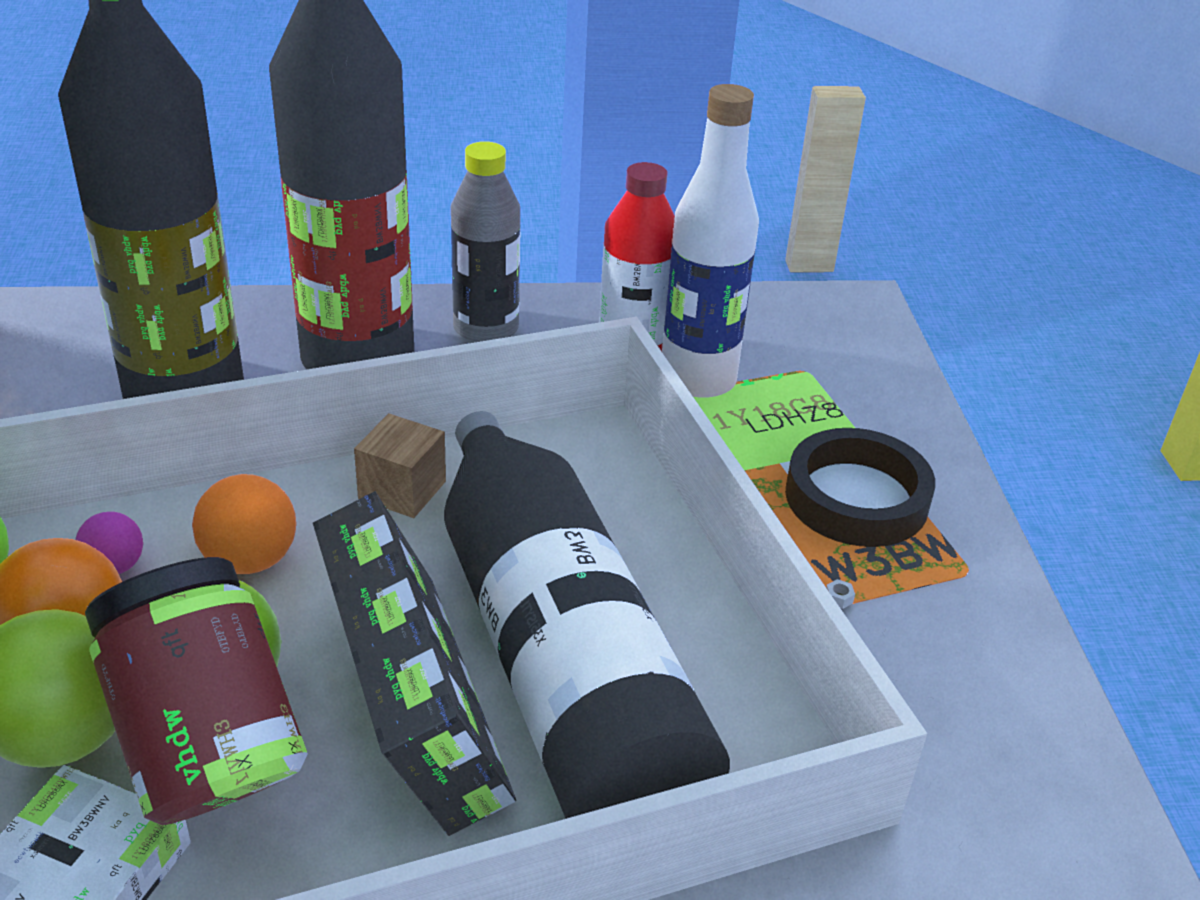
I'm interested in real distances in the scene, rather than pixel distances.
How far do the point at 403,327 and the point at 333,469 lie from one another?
5.41 inches

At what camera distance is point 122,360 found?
942 mm

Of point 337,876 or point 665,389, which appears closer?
point 337,876

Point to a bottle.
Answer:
(485,247)

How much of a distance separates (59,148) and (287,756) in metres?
2.808

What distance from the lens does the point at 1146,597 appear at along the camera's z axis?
82.17 inches

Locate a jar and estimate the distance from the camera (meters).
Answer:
(192, 689), 0.618 meters

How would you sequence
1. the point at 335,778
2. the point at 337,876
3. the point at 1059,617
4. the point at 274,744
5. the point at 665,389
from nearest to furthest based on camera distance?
the point at 274,744
the point at 337,876
the point at 335,778
the point at 1059,617
the point at 665,389

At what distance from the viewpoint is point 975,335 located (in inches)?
104.40

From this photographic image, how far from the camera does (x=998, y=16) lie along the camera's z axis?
11.556ft

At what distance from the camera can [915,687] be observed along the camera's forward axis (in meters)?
0.799

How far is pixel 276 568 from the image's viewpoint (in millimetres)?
846

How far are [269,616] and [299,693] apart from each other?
5.9 centimetres

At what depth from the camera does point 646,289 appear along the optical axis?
1.005m

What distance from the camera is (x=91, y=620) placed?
2.111 ft

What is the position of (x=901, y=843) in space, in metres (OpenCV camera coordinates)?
(0.160, 0.209, 0.712)

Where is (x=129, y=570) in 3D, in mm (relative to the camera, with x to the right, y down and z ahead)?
(-295, 76, 838)

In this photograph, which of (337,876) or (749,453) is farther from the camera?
(749,453)

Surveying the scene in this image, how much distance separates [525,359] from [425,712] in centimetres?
35.2
